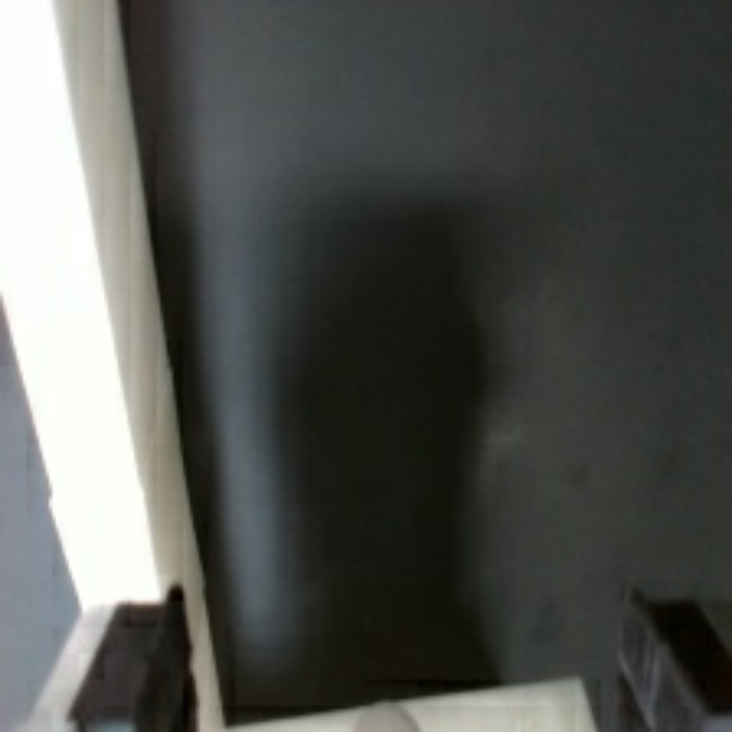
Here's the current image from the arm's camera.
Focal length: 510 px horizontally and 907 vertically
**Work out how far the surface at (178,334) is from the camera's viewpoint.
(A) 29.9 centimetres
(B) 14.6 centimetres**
(B) 14.6 centimetres

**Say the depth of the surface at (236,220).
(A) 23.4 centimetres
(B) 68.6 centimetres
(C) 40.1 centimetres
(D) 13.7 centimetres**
(D) 13.7 centimetres

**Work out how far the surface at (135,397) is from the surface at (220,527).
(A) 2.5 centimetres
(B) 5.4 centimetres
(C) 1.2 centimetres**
(B) 5.4 centimetres

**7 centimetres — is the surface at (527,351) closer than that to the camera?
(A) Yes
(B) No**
(B) No

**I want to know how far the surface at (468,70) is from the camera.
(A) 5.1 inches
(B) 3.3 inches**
(A) 5.1 inches

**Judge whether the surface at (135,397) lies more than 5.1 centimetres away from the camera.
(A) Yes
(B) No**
(A) Yes

